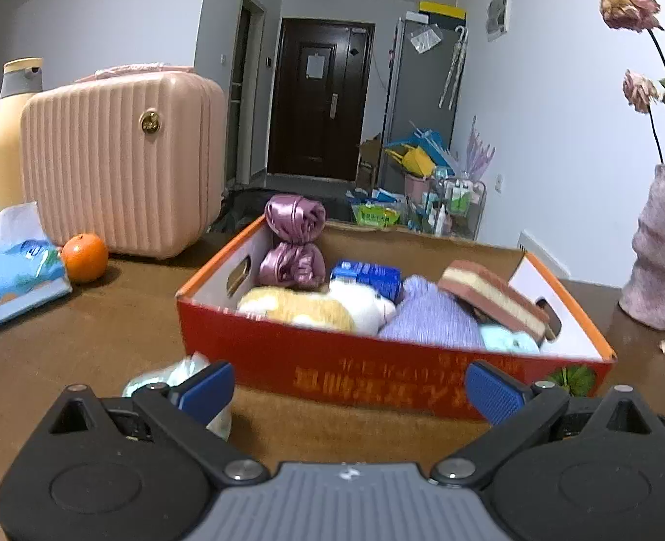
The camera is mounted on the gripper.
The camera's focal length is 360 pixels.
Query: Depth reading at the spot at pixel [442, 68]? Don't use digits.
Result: eight feet
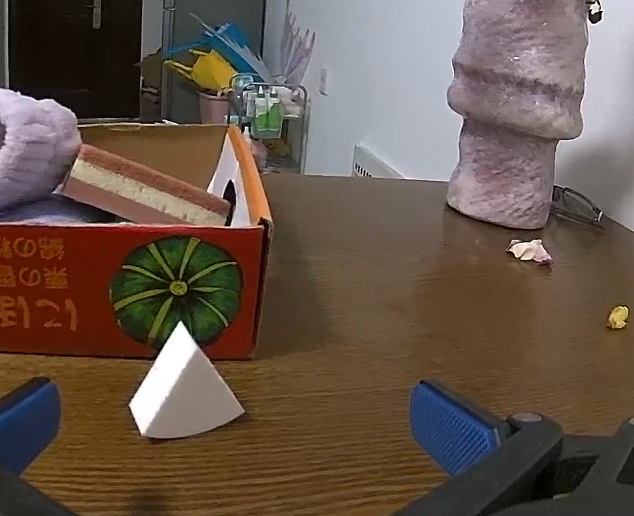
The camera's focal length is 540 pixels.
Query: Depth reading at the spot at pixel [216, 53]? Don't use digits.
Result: eight feet
